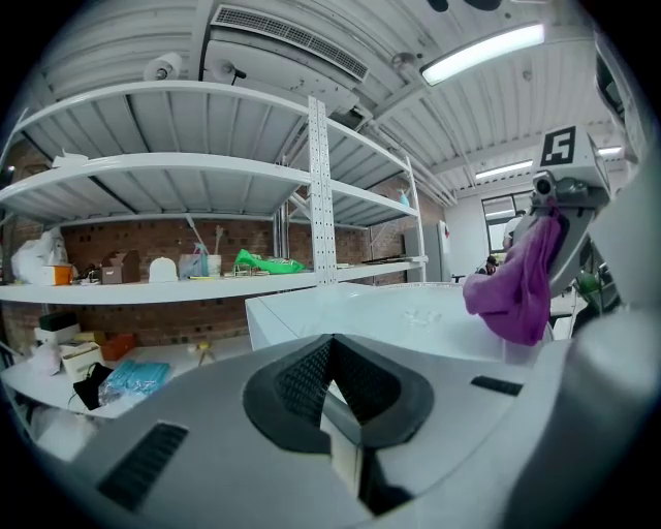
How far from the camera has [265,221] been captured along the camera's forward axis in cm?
113.9

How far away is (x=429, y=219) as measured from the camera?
3.281m

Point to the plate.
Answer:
(418, 310)

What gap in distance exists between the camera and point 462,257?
4002 mm

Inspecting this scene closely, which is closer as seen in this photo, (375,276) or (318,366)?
(318,366)

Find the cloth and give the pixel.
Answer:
(516,284)

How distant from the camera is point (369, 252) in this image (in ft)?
6.012

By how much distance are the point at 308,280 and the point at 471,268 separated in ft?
17.678

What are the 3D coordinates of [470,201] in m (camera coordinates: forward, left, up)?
(3.673, -4.287, 1.799)

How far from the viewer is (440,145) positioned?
2.027m

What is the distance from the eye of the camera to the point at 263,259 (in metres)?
0.583

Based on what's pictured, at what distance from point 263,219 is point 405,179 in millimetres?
2810

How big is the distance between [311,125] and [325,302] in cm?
83.3

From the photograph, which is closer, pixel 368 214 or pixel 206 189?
pixel 206 189

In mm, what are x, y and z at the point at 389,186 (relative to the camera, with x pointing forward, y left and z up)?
(2278, -950, 1189)

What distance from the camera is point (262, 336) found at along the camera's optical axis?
16.6cm

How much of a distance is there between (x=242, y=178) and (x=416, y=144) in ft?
9.561

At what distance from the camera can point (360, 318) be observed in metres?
0.184
